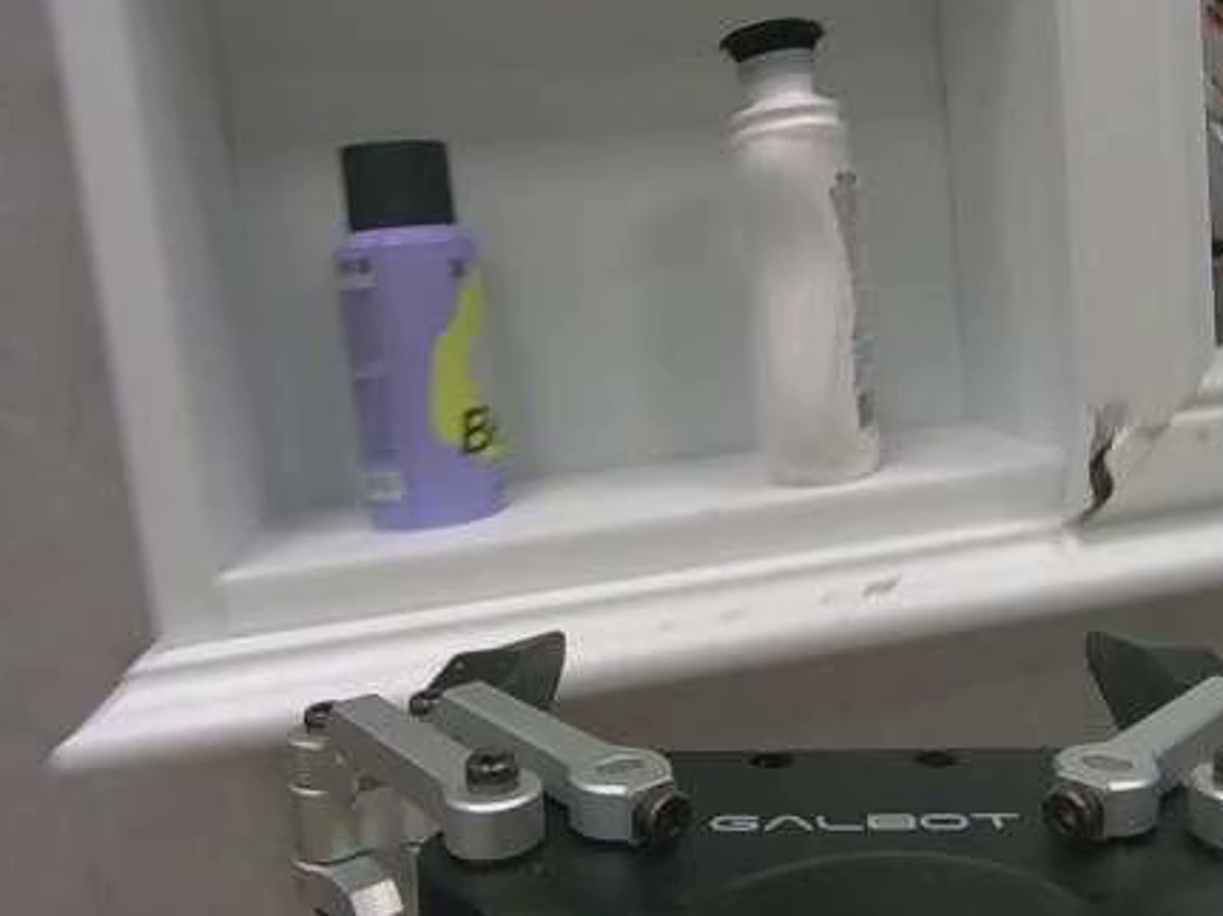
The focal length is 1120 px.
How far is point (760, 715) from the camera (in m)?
0.443
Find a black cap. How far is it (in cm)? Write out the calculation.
Pixel: (396, 180)
Edges: (344, 189), (449, 179)
Size in pixels = sqrt((449 - 344)^2 + (189 - 179)^2) = 105 px
Real size: about 3.1 cm
Distance = focal length * real size / size in pixels = 1120 * 3.1 / 105 = 33.1 cm
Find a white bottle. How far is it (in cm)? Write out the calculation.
Pixel: (800, 183)
Edges: (781, 20), (824, 481)
Size in pixels = sqrt((824 - 781)^2 + (481 - 20)^2) = 463 px
Real size: about 14.4 cm
Distance = focal length * real size / size in pixels = 1120 * 14.4 / 463 = 34.8 cm
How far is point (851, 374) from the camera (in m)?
0.352
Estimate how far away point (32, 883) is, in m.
0.401
